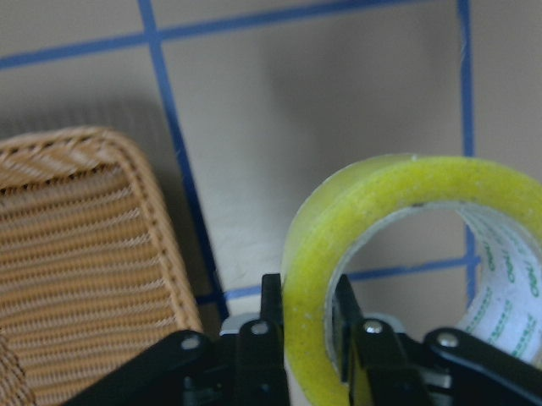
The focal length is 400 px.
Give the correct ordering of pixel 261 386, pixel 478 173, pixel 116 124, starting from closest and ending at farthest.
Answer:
pixel 261 386 < pixel 478 173 < pixel 116 124

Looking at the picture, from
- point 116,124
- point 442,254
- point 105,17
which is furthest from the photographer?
point 442,254

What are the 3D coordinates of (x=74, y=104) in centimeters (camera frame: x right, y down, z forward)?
(-16.7, -8.0, 32.5)

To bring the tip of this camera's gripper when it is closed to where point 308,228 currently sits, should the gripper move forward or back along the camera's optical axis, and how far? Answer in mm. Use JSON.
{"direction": "back", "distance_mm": 27}

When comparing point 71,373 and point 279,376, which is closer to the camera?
point 279,376

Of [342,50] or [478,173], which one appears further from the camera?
[342,50]

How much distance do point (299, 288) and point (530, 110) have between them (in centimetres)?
30.5

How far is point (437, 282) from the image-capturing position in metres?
0.383

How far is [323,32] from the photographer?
1.017 ft

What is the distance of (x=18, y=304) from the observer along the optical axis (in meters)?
0.357

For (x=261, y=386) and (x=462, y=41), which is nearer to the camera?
(x=261, y=386)

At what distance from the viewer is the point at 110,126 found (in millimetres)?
331

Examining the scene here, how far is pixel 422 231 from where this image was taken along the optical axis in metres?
0.365

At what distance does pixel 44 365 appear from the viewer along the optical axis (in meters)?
0.376

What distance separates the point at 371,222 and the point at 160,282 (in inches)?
10.93

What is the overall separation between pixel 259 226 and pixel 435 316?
200 millimetres

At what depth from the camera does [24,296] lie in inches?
14.03

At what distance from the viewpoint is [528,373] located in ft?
0.299

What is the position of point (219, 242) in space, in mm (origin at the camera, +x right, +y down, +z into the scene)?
(-54, 38, 366)

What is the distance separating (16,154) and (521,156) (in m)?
0.400

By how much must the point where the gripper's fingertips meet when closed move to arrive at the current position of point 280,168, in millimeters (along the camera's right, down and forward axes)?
(-9, -67, 186)

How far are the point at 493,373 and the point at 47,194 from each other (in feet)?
1.140

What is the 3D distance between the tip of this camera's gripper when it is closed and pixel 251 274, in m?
0.223

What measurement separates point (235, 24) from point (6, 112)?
0.663ft

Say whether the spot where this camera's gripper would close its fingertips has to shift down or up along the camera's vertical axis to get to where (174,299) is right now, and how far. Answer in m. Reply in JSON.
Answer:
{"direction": "down", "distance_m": 0.039}

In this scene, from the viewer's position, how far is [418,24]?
0.309 metres

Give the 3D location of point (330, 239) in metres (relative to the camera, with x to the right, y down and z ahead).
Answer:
(0.017, 0.012, 0.128)
